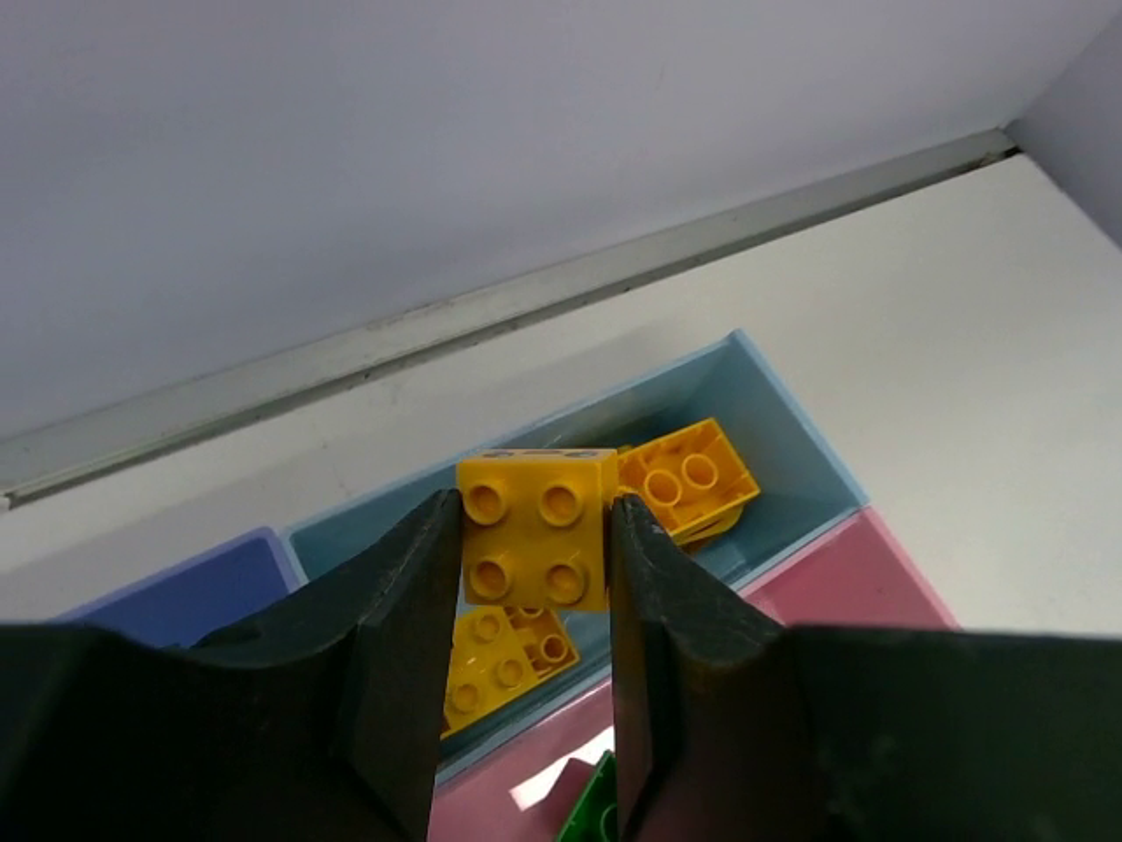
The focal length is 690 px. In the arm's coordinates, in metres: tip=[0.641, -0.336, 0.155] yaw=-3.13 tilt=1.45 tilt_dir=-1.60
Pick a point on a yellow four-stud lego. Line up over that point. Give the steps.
Yellow four-stud lego: pixel (539, 532)
Going straight down, the gripper lands at: (528, 509)
Offset right in the image ≈ 0.001 m
Offset up in the image ≈ -0.008 m
Image right, in the arm's axes = (cos(yaw), sin(yaw)) = (cos(-3.13), sin(-3.13)) = (-1.000, -0.012)
Image up, in the arm's axes = (-sin(yaw), cos(yaw)) = (0.012, -1.000)
Move = offset right × image right + offset up × image up = 0.001 × (-1.000, -0.012) + (-0.008) × (0.012, -1.000) = (-0.001, 0.008) m
Goal = tip + move = (0.641, -0.336) + (-0.001, 0.008) = (0.640, -0.328) m
Length of the move = √((-0.001)² + 0.008²) = 0.008 m
Lined up already (within 0.02 m)? 0.008 < 0.02, so yes
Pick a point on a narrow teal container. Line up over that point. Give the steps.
Narrow teal container: pixel (784, 427)
Going straight down, the gripper lands at: (528, 509)
Offset right in the image ≈ 0.098 m
Offset up in the image ≈ 0.061 m
Image right, in the arm's axes = (cos(yaw), sin(yaw)) = (cos(-3.13), sin(-3.13)) = (-1.000, -0.012)
Image up, in the arm's axes = (-sin(yaw), cos(yaw)) = (0.012, -1.000)
Move = offset right × image right + offset up × image up = 0.098 × (-1.000, -0.012) + 0.061 × (0.012, -1.000) = (-0.097, -0.062) m
Goal = tip + move = (0.641, -0.336) + (-0.097, -0.062) = (0.544, -0.398) m
Length of the move = √((-0.097)² + (-0.062)²) = 0.115 m
Lined up already (within 0.02 m)? 0.115 ≥ 0.02, so no
